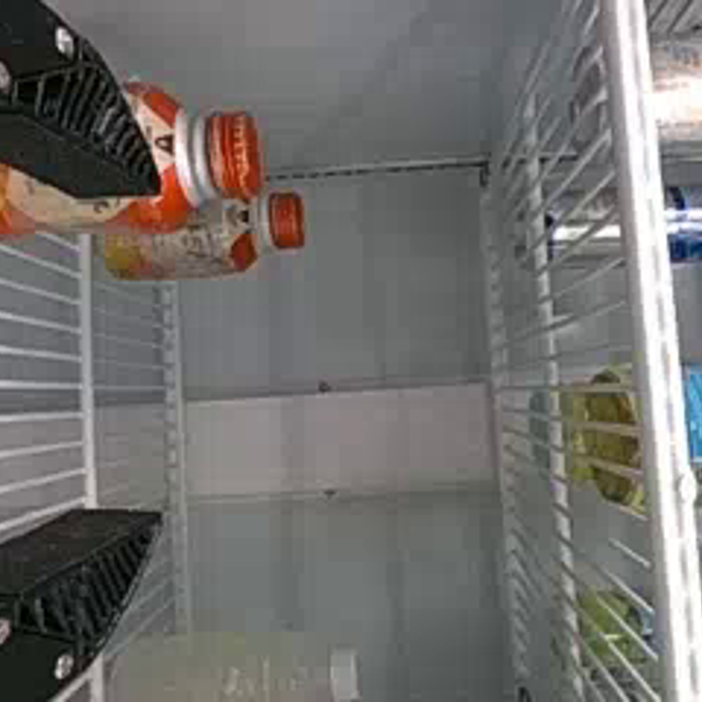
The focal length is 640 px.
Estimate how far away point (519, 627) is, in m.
0.52
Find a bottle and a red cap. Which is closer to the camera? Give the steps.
Bottle: pixel (235, 226), depth ≈ 40.2 cm
Red cap: pixel (235, 147), depth ≈ 27.7 cm
Compare the depths: 27.7 < 40.2
Answer: red cap
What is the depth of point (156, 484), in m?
0.53
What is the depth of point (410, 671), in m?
0.55
